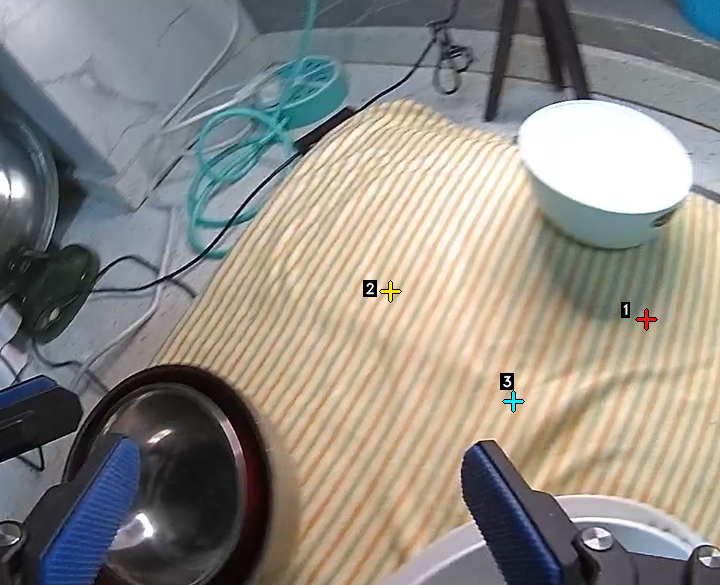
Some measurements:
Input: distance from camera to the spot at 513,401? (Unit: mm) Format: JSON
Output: {"answer_mm": 210}
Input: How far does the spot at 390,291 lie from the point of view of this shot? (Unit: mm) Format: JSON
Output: {"answer_mm": 269}
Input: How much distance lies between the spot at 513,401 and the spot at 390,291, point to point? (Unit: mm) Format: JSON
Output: {"answer_mm": 98}
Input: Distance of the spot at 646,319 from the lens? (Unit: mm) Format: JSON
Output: {"answer_mm": 208}
